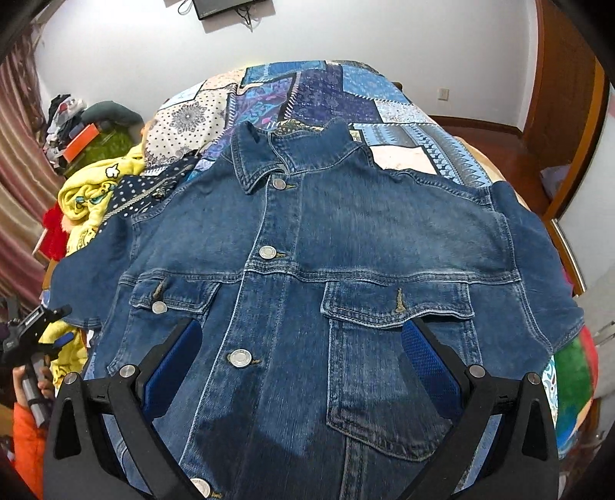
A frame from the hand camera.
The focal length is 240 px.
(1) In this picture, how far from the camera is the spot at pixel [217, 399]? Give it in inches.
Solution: It's 5.2 inches away.
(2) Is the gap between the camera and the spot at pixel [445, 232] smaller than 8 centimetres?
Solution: no
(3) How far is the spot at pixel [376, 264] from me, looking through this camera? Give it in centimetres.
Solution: It's 20.6 centimetres away.
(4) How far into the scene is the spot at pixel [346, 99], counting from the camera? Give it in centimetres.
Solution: About 47.4 centimetres.
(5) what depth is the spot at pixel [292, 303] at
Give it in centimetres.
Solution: I'd say 18.9 centimetres.
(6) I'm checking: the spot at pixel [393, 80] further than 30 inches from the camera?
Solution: yes
